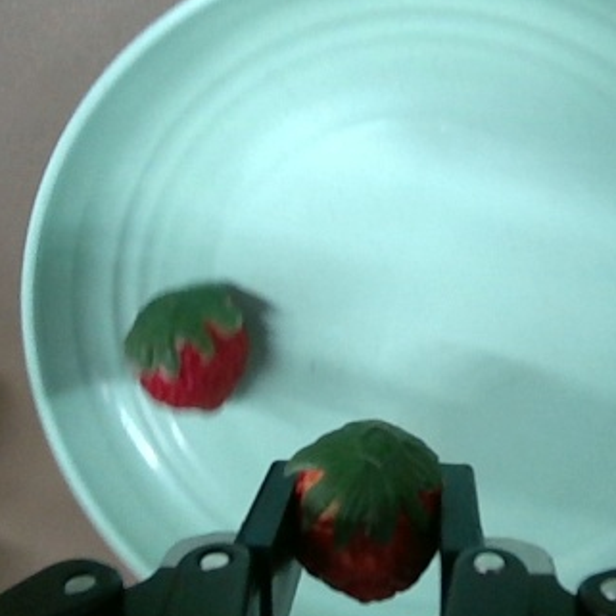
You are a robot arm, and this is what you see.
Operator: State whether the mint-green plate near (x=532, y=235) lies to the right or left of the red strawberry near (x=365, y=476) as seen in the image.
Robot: Right.
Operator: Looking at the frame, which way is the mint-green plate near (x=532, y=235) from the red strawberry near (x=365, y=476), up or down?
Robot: Up.
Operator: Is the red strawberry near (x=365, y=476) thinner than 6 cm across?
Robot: Yes.
